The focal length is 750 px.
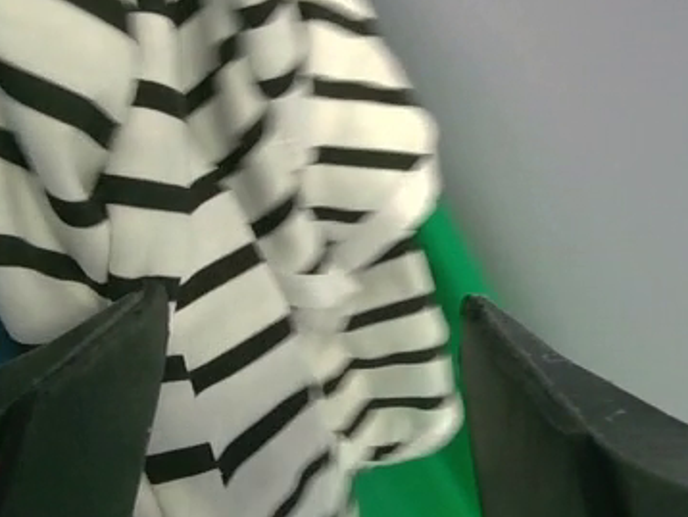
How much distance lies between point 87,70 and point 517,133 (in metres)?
0.122

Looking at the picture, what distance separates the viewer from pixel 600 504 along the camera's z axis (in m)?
0.071

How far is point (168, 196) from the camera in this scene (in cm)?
15.2

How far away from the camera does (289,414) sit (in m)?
0.179

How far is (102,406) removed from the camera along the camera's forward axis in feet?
0.370

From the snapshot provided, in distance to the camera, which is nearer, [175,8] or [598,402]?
[598,402]

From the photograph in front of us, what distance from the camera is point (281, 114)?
0.174 m

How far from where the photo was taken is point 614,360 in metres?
0.237

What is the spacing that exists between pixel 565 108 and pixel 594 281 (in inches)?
2.19

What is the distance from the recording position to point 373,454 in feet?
0.792

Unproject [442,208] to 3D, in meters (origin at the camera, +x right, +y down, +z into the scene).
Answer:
(0.030, -0.016, 0.231)

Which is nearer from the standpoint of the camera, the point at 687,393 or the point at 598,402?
the point at 598,402

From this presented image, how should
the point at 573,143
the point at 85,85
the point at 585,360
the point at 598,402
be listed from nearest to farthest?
the point at 598,402, the point at 85,85, the point at 573,143, the point at 585,360

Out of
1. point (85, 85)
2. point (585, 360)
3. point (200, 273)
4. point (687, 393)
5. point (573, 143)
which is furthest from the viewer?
point (585, 360)

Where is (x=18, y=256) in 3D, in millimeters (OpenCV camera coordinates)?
(-60, 0, 138)

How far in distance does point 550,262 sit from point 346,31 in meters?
0.096

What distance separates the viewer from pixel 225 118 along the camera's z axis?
173 mm

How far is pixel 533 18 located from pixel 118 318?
12.8 centimetres

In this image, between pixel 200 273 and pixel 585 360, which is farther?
pixel 585 360

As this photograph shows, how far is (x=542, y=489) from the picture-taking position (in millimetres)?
92

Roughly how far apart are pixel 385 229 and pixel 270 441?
69 mm

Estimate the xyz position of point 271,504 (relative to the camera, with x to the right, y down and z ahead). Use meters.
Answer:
(-0.017, 0.057, 0.178)

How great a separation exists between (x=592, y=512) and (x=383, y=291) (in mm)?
152
